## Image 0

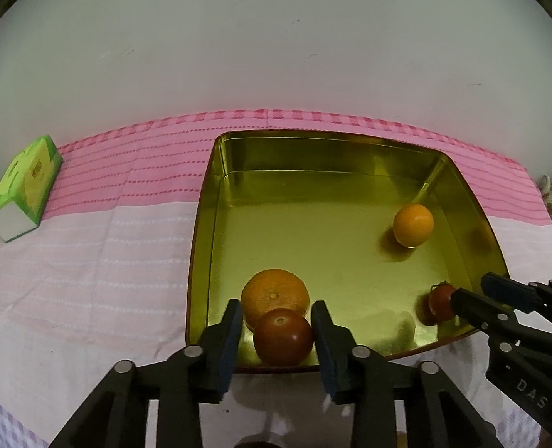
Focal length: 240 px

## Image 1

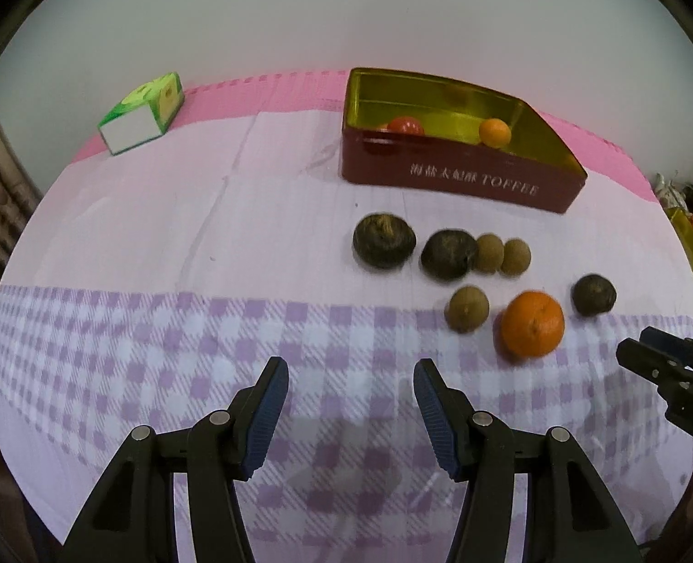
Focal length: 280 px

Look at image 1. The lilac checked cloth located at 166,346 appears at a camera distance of 15.0 centimetres.
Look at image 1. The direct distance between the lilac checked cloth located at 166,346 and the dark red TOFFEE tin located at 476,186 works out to 26.4 centimetres.
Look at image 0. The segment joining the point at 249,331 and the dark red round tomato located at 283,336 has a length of 5.9 centimetres.
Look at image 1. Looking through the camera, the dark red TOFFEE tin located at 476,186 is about 21.4 centimetres away.
